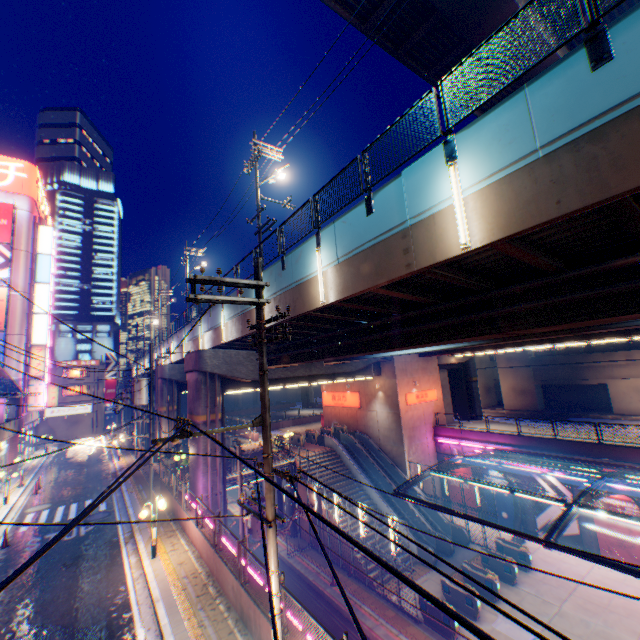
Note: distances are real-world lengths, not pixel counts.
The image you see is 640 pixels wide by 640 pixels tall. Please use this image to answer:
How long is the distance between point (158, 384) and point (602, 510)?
110 feet

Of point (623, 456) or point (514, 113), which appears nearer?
point (514, 113)

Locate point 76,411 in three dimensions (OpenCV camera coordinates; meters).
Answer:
(-40.81, 15.33, 53.62)

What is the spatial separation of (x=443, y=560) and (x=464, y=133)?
7406 mm

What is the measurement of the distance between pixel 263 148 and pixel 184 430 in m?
16.5

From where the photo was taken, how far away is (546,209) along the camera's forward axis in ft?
17.6

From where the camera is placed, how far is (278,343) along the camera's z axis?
2056 cm

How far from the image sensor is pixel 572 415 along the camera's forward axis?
122 feet

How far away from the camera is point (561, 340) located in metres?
22.0

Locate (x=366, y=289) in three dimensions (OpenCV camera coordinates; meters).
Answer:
(1.30, -0.85, 8.96)

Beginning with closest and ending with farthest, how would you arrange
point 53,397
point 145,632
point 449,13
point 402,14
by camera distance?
point 145,632 < point 449,13 < point 402,14 < point 53,397

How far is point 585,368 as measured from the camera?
38.2m

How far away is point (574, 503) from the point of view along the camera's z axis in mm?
13109

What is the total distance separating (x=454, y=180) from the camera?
6.66 m

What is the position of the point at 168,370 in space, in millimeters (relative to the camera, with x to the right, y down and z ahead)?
(-15098, 5033, 31891)

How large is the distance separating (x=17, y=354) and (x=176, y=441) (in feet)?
126

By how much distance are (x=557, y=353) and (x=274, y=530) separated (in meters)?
46.7

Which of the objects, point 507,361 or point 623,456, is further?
point 507,361

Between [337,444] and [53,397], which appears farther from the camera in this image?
[53,397]

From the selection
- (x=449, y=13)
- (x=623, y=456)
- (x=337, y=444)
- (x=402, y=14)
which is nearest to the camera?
(x=449, y=13)

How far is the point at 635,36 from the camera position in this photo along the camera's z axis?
4492mm

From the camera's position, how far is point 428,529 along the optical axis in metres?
23.4

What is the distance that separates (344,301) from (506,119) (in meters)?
6.25
